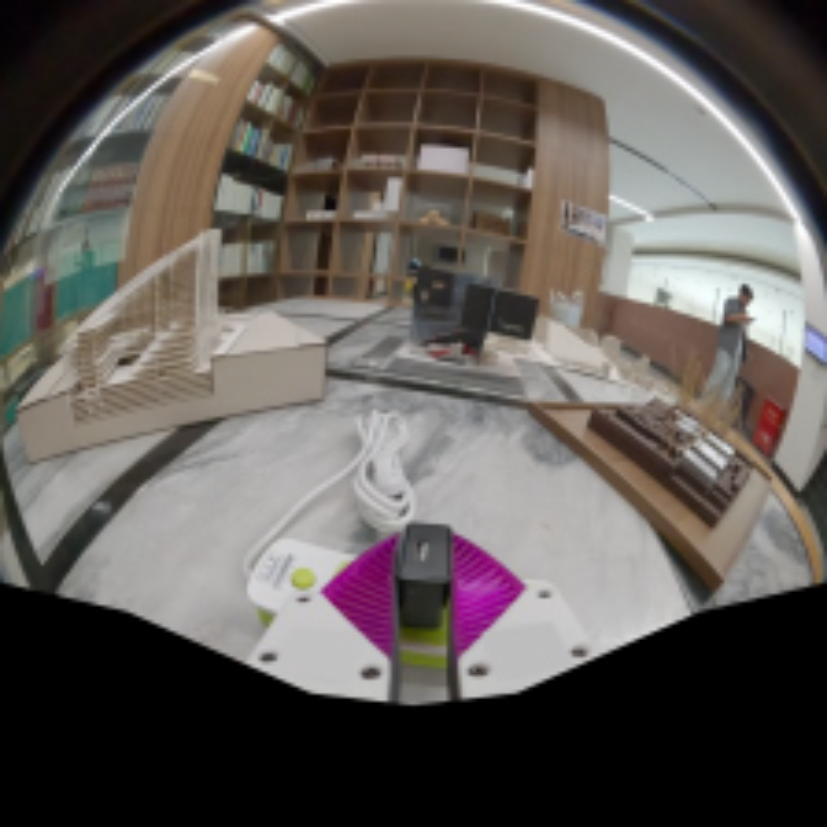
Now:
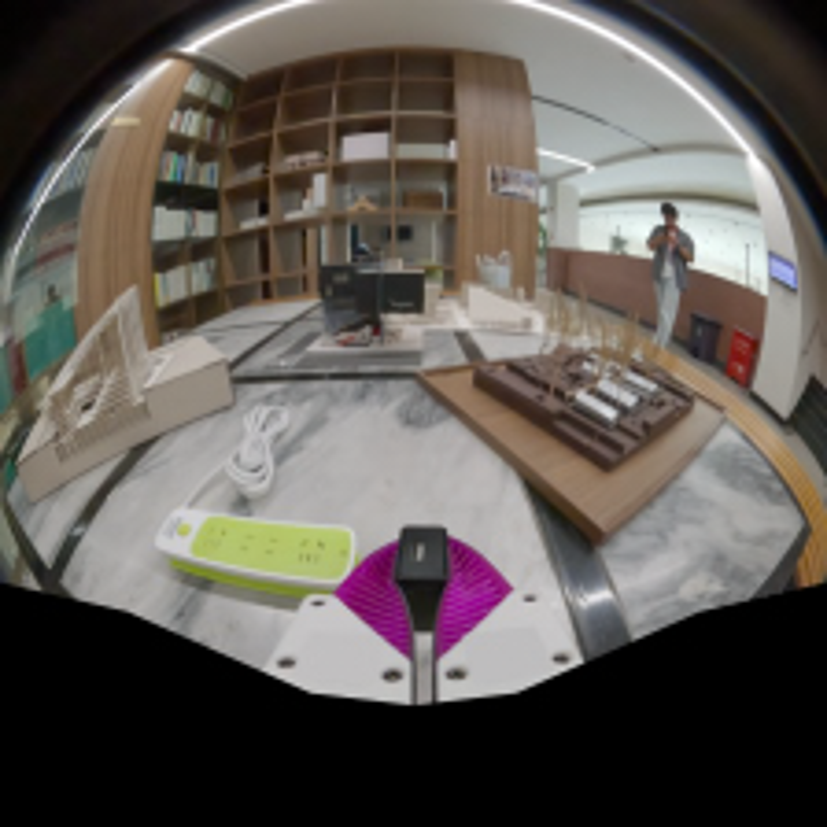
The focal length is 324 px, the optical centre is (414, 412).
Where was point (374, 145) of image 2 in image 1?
[453, 160]
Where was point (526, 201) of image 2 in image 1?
[593, 242]
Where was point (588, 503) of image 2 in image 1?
[704, 555]
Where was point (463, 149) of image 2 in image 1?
[539, 180]
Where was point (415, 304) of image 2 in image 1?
[523, 329]
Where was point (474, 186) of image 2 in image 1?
[546, 219]
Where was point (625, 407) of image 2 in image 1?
[719, 469]
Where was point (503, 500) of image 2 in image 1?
[647, 550]
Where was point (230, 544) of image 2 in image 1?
hidden
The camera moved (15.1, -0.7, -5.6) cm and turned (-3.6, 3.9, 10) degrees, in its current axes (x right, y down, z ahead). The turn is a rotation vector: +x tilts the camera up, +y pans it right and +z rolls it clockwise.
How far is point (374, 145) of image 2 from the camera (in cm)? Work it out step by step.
Same point in image 1: (453, 160)
Lens distortion: too large to triangulate
Depth ≈ 213.7 cm
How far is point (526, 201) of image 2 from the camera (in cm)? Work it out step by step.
Same point in image 1: (593, 242)
Lens distortion: too large to triangulate
Depth ≈ 229.5 cm
